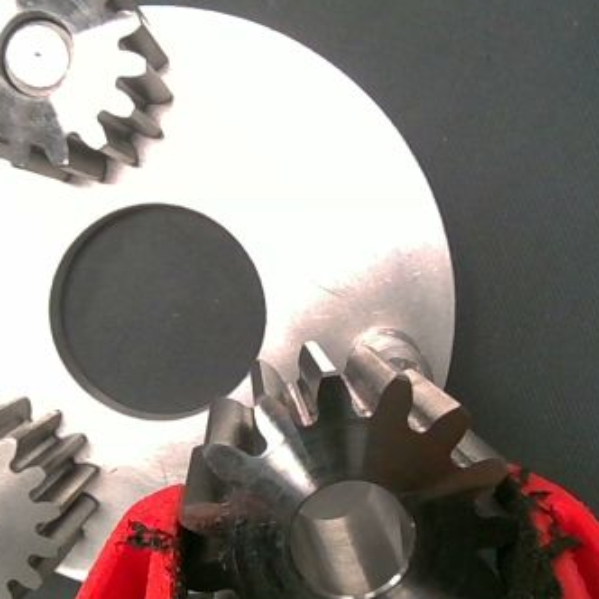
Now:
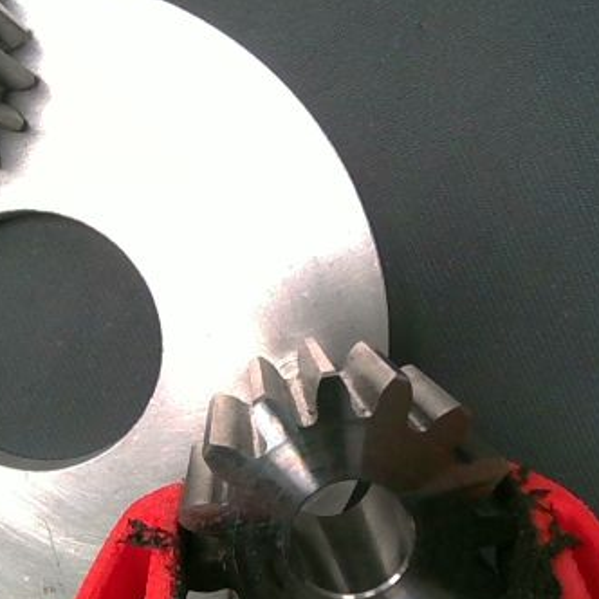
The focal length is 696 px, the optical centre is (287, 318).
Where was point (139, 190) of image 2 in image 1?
[252, 189]
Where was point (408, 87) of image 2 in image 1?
[477, 109]
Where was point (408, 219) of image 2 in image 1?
[473, 219]
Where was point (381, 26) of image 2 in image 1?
[456, 57]
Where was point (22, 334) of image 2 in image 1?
[145, 307]
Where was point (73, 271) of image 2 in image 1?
[190, 255]
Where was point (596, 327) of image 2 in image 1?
out of view
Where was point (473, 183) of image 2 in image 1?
[528, 190]
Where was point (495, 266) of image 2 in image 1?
[544, 260]
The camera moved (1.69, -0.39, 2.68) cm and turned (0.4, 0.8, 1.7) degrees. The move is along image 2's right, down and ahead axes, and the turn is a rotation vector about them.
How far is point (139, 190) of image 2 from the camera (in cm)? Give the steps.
Match in image 1: (252, 189)
Lens distortion: small
With the camera's turn undone = (252, 189) rotated by (-0.4, -0.8, -1.7) degrees = (239, 195)
Disparity in x = 239 − 139 = 100 px
Pixels from centre = 239 − 287 = -48 px
Depth = (focal length × move right − pixels from centre × move ahead) / disparity = (696 × 1.69 − (-48) × 2.68) / 100 = (1176.24 − (-128.64)) / 100 = 1304.88 / 100 = 13.0 cm
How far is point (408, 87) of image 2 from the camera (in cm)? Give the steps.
Match in image 1: (477, 109)
Lens distortion: small
With the camera's turn undone = (477, 109) rotated by (-0.4, -0.8, -1.7) degrees = (460, 110)
Disparity in x = 460 − 408 = 52 px
Pixels from centre = 460 − 287 = 173 px
Depth = (focal length × move right − pixels from centre × move ahead) / disparity = (696 × 1.69 − 173 × 2.68) / 52 = (1176.24 − 463.64) / 52 = 712.6 / 52 = 13.7 cm
